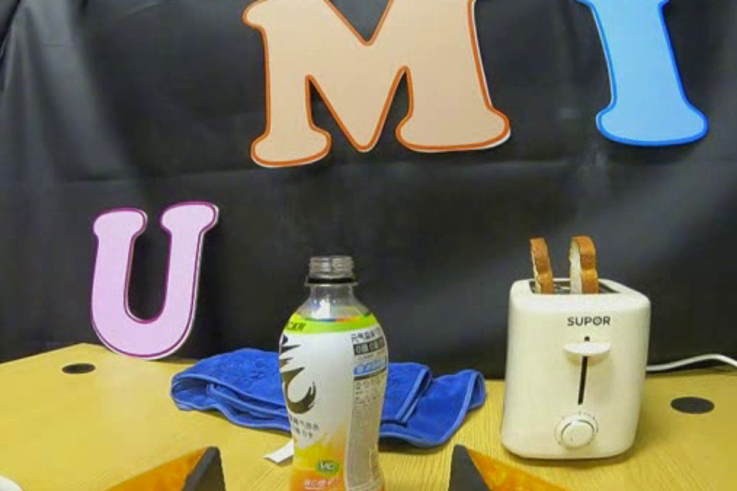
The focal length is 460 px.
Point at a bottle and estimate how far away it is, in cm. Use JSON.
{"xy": [335, 407], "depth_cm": 27.5}
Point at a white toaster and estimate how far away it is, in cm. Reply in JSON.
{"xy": [577, 369], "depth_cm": 35.4}
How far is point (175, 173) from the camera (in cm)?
81.9
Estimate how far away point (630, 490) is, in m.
0.301
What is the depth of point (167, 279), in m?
0.806
